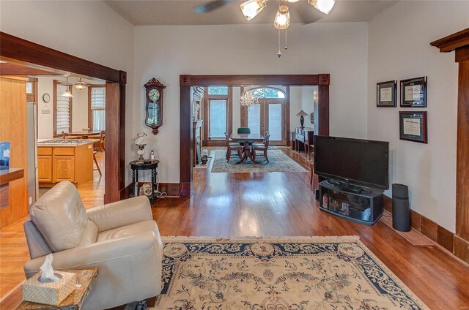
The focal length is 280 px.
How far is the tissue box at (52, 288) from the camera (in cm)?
142.7
